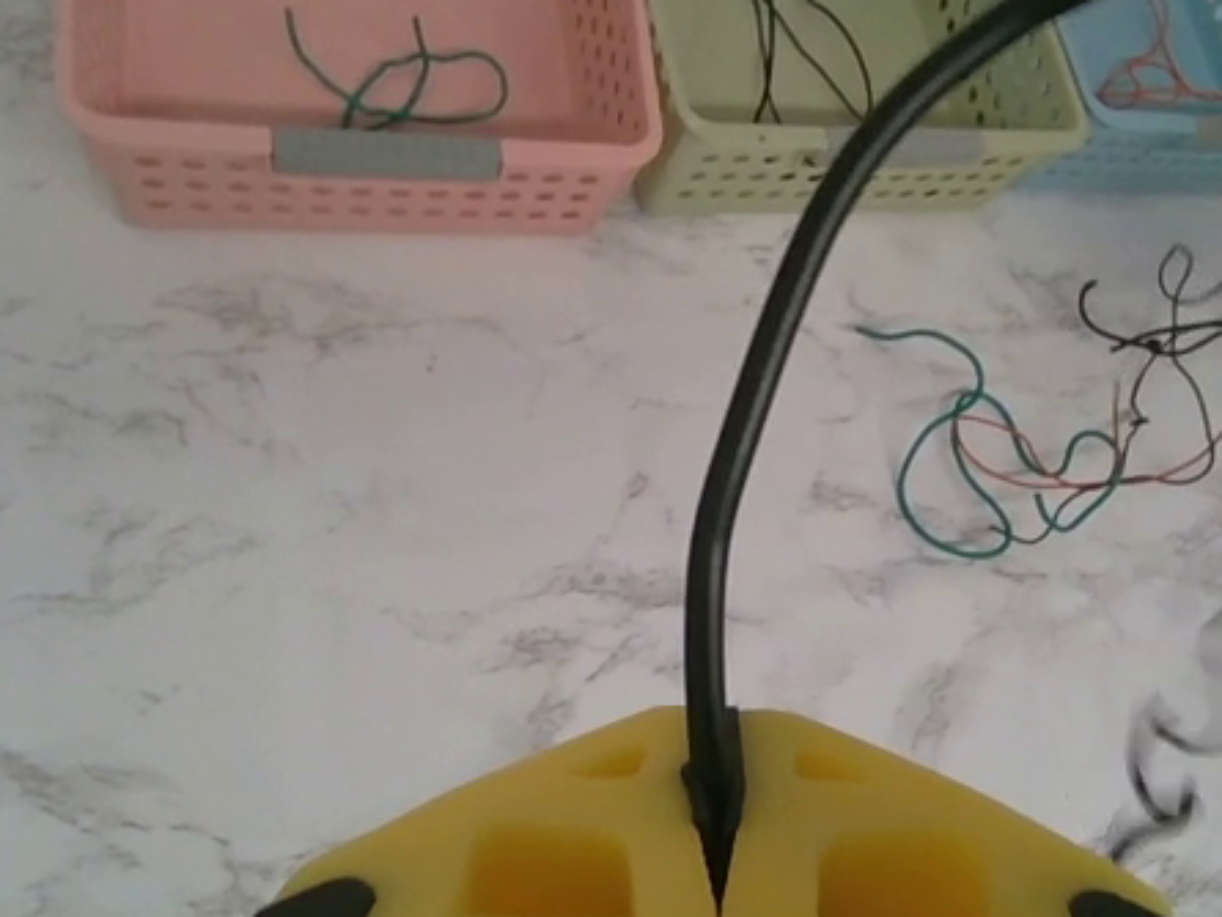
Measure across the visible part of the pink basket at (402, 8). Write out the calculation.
True size ≈ 21.1 cm
Edge pixels: (61, 8), (641, 8)
Size in pixels = 641 - 61 = 580 px
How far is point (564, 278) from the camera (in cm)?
48.0
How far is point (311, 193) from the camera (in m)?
0.411
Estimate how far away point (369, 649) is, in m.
0.401
